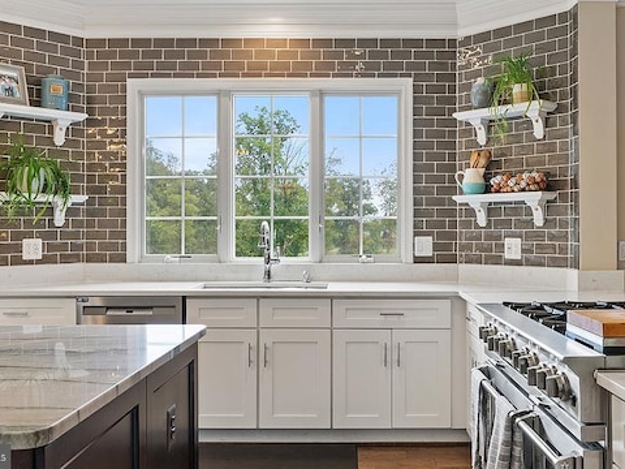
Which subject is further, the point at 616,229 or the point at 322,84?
the point at 322,84

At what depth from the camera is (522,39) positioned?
387cm

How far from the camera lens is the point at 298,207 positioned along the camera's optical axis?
440 cm

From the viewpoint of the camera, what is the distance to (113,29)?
4343mm

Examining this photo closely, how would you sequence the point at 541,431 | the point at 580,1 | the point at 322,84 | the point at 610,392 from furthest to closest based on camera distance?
the point at 322,84 > the point at 580,1 > the point at 541,431 > the point at 610,392

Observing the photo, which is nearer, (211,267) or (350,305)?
(350,305)

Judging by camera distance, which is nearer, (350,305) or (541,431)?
(541,431)

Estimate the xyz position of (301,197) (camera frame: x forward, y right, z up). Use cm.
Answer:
(439, -7, 24)

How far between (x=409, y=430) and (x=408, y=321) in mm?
635

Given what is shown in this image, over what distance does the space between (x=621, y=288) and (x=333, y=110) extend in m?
2.07

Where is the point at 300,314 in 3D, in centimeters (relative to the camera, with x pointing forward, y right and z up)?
(371, -7, -44)

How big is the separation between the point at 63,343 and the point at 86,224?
8.31 ft

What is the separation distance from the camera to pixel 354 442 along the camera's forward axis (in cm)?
379

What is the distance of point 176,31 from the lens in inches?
170

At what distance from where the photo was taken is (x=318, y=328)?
146 inches

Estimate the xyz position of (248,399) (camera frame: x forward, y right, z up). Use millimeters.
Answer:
(3736, -355, -913)

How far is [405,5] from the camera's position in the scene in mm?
4129

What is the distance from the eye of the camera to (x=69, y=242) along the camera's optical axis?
437 centimetres

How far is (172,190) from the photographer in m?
4.44

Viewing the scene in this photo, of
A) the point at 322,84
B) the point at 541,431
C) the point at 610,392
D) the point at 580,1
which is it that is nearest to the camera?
the point at 610,392

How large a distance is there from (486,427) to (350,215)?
2055mm

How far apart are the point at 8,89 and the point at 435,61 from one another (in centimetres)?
257

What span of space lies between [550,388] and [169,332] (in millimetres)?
1218
